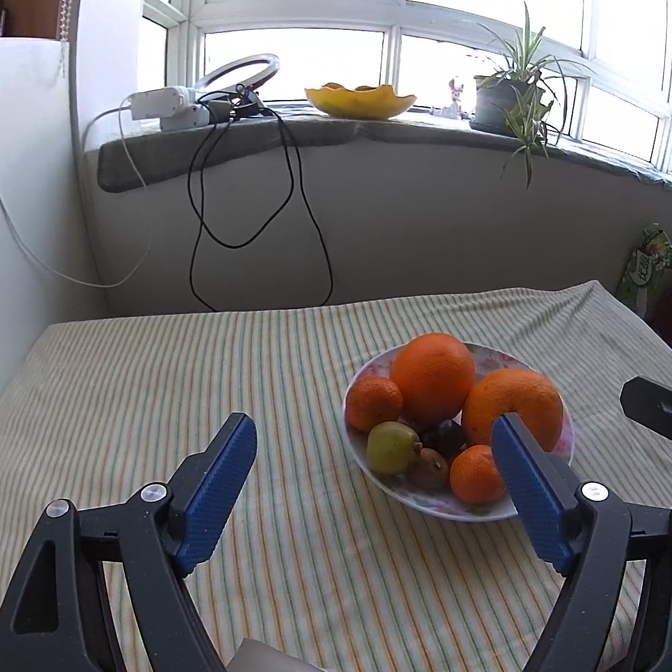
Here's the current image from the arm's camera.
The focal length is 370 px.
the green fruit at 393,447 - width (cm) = 3.3
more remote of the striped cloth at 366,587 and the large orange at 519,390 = large orange
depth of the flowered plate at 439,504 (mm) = 203
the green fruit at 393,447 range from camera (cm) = 20.8
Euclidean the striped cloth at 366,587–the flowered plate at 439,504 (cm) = 6.9
